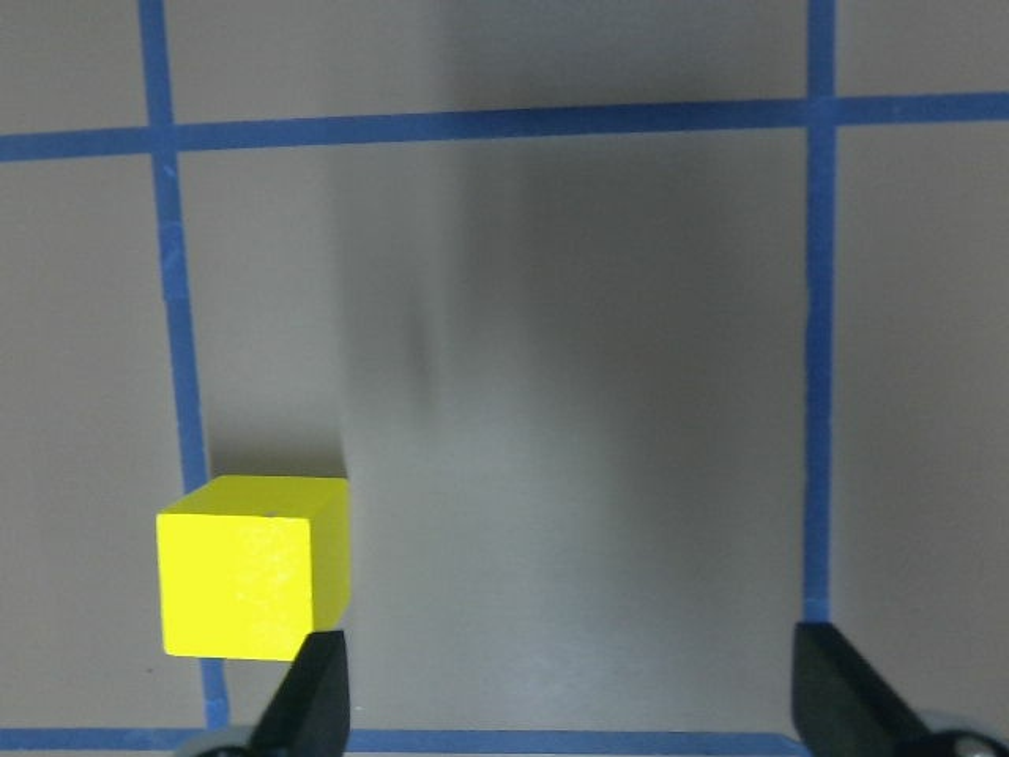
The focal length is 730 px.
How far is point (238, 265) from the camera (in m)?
0.28
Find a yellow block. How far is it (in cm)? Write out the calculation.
Pixel: (254, 548)
Edge pixels: (160, 568), (349, 568)
Span in the image = 349 − 160 = 189 px
True span ≈ 6.6 cm
Distance from the camera = focal length × true span / span in the image = 730 × 6.6 / 189 = 25.5 cm
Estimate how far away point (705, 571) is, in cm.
28.2
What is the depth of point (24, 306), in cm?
28.2
